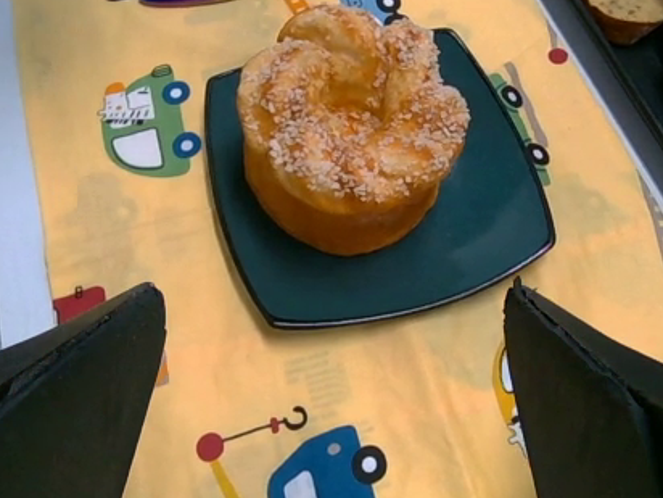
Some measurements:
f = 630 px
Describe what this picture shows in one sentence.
A round, golden bun with a sugary-looking topping sits on a dark teal plate, on a yellow cloth printed with cartoon vehicles.

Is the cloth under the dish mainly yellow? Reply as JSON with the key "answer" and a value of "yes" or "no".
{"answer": "yes"}

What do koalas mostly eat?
Koalas mostly eat eucalyptus leaves.

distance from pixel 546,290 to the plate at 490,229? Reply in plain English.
Straight line: 4.9cm.

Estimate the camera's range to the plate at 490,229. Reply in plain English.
Approximately 35.5cm.

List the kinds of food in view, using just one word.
Bread

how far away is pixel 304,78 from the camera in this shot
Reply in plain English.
It's 30.7cm away.

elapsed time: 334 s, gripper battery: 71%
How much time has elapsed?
334 seconds

